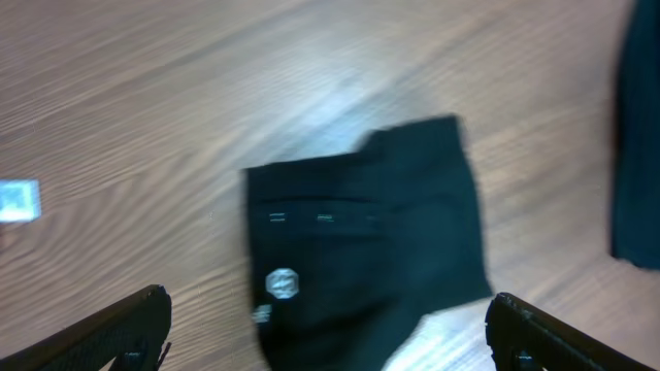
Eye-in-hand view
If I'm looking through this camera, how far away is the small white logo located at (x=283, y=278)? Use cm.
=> 32.3 centimeters or so.
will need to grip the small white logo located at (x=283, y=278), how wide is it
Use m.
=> About 0.030 meters across.
